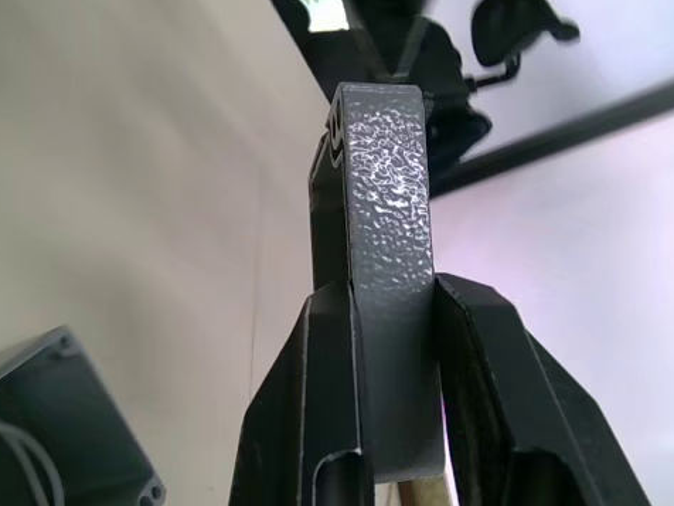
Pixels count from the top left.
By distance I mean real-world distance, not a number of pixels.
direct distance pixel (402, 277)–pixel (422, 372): 1.7 cm
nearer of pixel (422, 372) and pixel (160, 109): Pixel (422, 372)
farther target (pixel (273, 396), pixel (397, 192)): Pixel (397, 192)
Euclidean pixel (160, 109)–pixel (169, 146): 2.6 cm
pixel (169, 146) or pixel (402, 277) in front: Pixel (402, 277)
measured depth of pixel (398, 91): 10.9 cm
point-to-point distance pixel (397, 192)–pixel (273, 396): 4.8 cm
